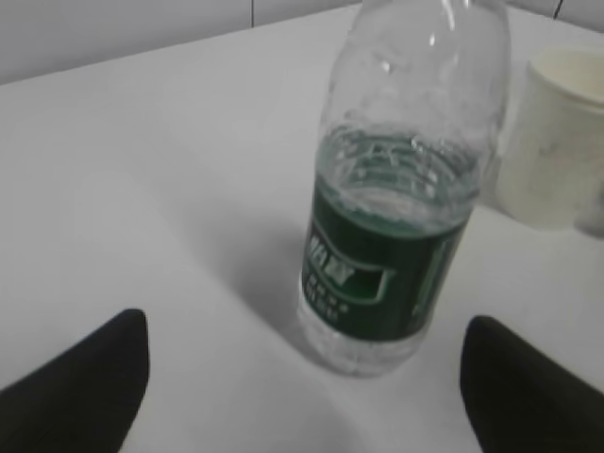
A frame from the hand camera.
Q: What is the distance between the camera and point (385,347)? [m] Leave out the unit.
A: 0.173
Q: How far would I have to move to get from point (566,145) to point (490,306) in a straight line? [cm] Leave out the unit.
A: 9.5
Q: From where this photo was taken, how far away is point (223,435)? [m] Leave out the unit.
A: 0.166
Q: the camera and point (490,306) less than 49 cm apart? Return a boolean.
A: True
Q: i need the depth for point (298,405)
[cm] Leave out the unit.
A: 17.7
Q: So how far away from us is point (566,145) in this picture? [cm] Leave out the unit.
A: 24.5
